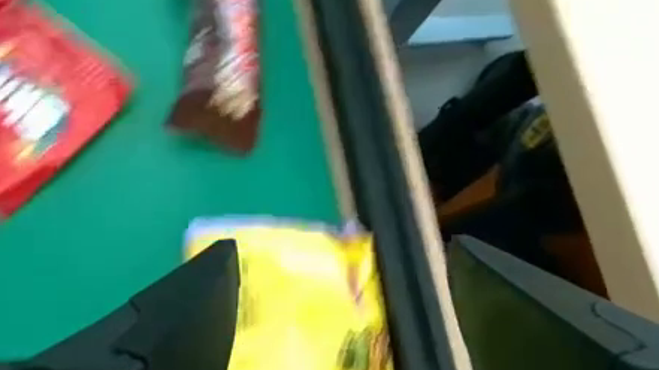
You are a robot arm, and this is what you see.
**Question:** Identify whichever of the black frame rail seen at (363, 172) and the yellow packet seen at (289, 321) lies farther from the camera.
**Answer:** the black frame rail

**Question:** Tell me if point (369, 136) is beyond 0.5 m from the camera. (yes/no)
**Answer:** no

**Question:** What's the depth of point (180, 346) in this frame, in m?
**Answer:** about 0.07 m

